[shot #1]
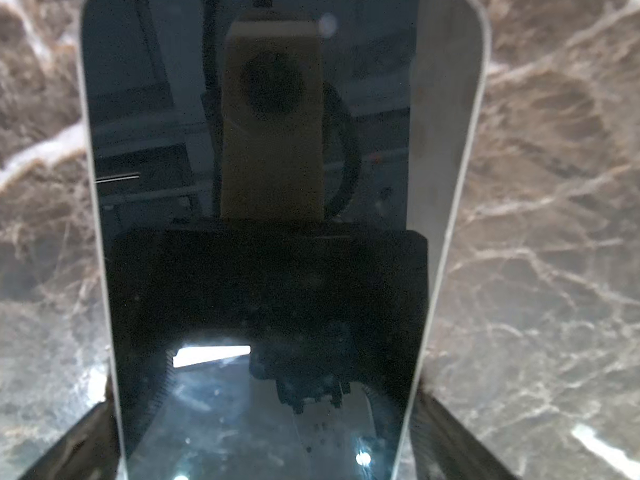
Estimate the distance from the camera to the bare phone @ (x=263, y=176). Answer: That's 7.3 centimeters.
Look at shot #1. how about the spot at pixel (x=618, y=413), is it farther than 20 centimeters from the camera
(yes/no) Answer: No
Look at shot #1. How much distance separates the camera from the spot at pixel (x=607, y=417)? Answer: Roughly 11.4 centimeters from the viewpoint.
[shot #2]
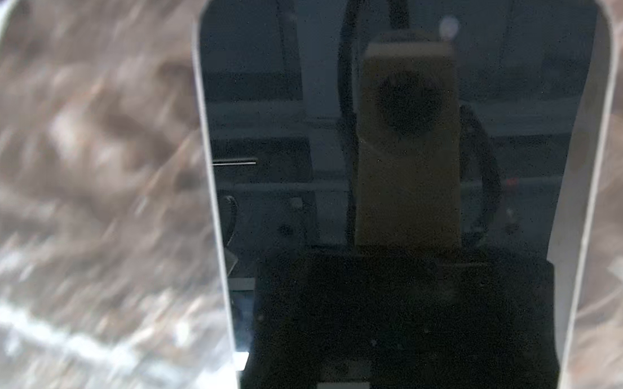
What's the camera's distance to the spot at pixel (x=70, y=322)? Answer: I'd estimate 10.3 centimeters.
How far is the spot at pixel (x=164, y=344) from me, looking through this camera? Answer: Somewhere near 9.9 centimeters.
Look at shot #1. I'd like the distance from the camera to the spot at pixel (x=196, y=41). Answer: Around 6.2 centimeters.
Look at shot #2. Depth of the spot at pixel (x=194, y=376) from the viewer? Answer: Depth: 9.9 centimeters.
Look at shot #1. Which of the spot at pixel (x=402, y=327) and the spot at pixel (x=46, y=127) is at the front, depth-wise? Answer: the spot at pixel (x=46, y=127)
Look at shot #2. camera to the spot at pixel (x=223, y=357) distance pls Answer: 9.6 centimeters from the camera.
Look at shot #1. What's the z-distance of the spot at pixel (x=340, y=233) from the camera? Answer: Roughly 7.9 centimeters.
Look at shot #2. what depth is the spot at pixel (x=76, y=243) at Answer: 9.8 centimeters from the camera.
